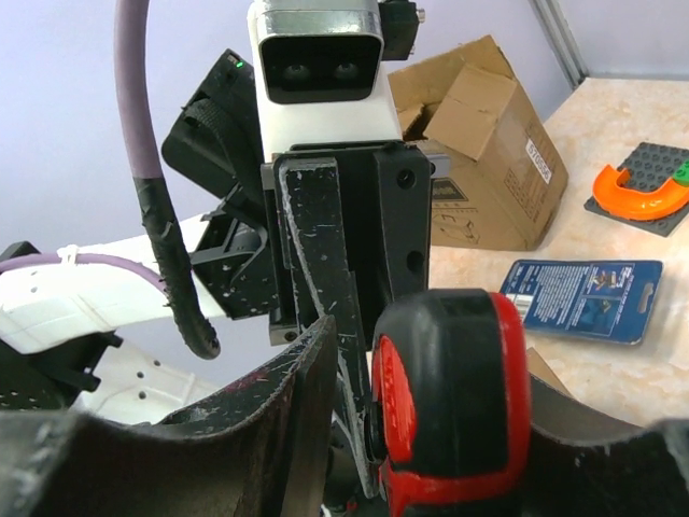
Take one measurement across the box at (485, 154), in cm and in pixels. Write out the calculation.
Physical size: about 28.5 cm
Edge pixels: (456, 48), (511, 250)
Size in pixels = sqrt((511 - 456)^2 + (250 - 48)^2) = 209 px
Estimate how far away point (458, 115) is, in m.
0.566
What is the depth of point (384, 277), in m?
0.191
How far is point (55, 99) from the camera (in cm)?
56.7
